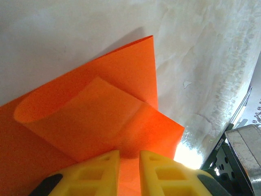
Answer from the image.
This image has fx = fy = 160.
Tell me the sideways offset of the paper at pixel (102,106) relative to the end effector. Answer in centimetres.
1.2 left
